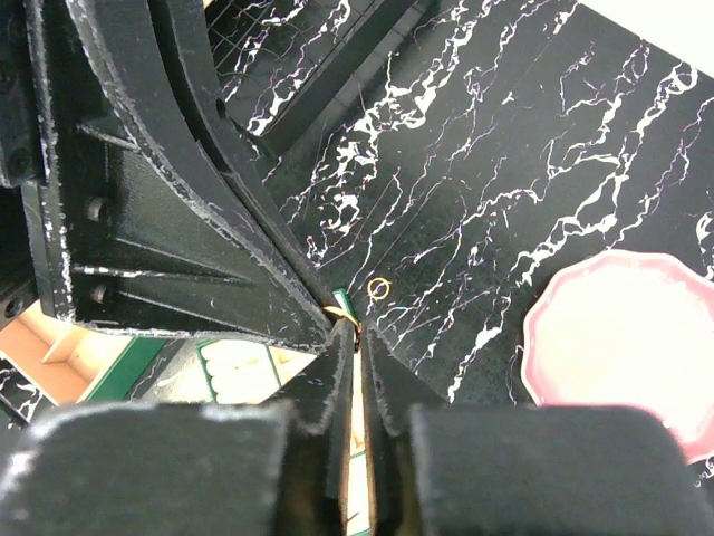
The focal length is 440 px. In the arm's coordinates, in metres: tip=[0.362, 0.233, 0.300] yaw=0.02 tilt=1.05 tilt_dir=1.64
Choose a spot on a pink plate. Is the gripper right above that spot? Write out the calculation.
Pink plate: pixel (618, 329)
Spot straight below the gripper: (356, 329)
Error right in the image ~ 0.214 m
Error up in the image ~ 0.009 m
Image right, in the arm's axes = (cos(yaw), sin(yaw)) = (cos(0.02), sin(0.02)) = (1.000, 0.020)
Image up, in the arm's axes = (-sin(yaw), cos(yaw)) = (-0.020, 1.000)
Move = error right * image right + error up * image up = 0.214 * (1.000, 0.020) + 0.009 * (-0.020, 1.000) = (0.214, 0.013) m
Goal = tip + move = (0.362, 0.233) + (0.214, 0.013) = (0.576, 0.246) m
Distance to move = sqrt(0.214**2 + 0.013**2) = 0.214 m
Lined up (within 0.02 m)? 0.214 >= 0.02, so no
